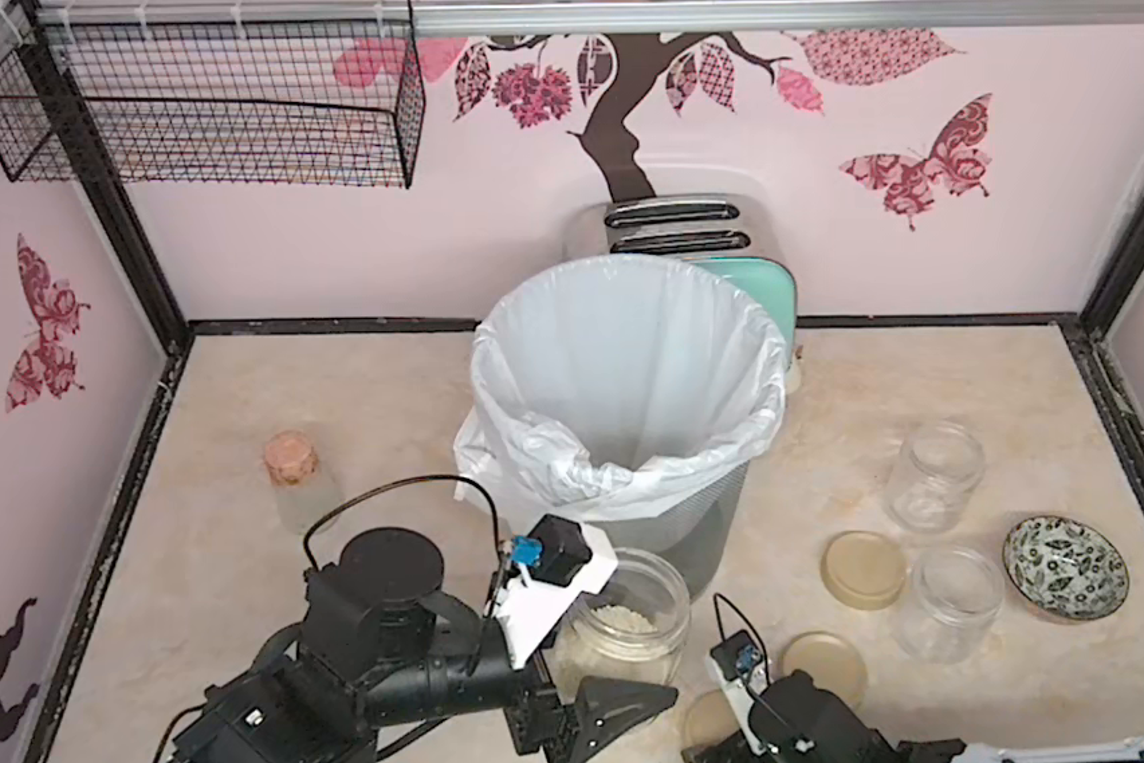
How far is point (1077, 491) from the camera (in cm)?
108.0
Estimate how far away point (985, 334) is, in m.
1.22
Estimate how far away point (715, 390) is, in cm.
90.5
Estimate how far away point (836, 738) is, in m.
0.68
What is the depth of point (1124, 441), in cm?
116.8
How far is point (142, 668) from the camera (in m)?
0.95
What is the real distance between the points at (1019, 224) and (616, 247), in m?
0.53
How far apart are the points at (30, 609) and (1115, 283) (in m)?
1.28
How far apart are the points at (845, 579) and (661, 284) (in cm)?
35.6
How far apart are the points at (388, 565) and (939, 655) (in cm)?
63.8
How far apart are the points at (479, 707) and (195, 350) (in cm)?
80.1
